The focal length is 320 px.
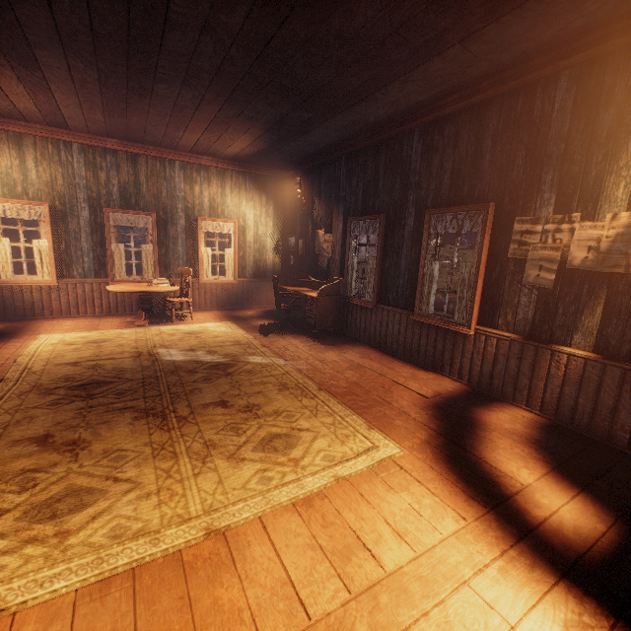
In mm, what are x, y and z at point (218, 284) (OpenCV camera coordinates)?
(-2696, -862, 8758)

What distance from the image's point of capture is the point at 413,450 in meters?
2.93

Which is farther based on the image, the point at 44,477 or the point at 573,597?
the point at 44,477

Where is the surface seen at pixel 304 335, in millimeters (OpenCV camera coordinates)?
(-239, 426, 6652)

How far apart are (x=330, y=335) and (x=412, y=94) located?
4.36 metres

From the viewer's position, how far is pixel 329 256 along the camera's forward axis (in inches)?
289

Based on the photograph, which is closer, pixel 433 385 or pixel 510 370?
pixel 510 370

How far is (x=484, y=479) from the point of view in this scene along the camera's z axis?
2.58 metres

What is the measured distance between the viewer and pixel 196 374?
426 centimetres

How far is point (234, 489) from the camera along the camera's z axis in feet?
7.54

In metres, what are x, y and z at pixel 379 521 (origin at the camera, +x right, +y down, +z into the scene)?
(0.43, 1.39, 2.13)

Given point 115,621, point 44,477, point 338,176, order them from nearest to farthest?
point 115,621
point 44,477
point 338,176

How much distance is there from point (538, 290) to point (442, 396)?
170 centimetres

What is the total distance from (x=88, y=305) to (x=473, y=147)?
326 inches

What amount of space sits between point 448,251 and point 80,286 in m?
24.1

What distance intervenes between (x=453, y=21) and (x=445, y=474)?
4.12m

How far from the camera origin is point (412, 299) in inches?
208

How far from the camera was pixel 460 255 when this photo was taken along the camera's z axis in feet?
78.3

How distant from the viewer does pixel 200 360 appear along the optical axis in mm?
4781

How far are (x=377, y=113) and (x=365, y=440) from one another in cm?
488

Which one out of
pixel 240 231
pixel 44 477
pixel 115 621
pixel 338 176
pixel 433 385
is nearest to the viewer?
pixel 115 621

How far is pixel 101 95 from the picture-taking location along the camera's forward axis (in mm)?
4871

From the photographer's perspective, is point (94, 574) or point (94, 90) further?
point (94, 90)
